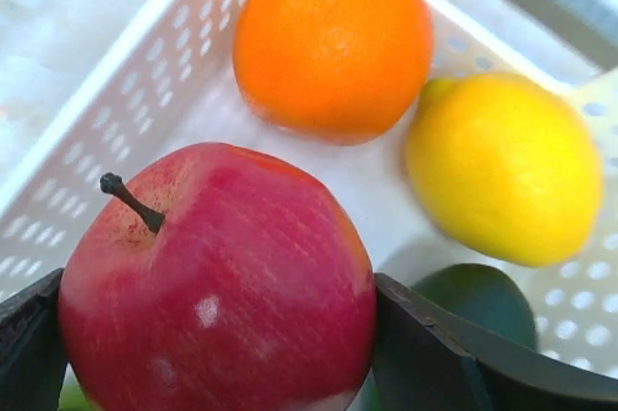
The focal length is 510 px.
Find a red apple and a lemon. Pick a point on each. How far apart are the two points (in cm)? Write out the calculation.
Red apple: at (218, 322), depth ~ 9.8 cm
Lemon: at (501, 157), depth ~ 18.7 cm
Difference in the image plane ~ 10.9 cm
Depth difference = 18.7 - 9.8 = 8.9 cm
Distance = sqrt(difference in the image plane**2 + depth difference**2) = sqrt(10.9**2 + 8.9**2) = 14.1 cm
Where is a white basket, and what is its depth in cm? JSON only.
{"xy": [161, 92], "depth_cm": 20.3}
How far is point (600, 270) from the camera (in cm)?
21.3
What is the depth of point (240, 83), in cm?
19.6
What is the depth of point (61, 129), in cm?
15.1
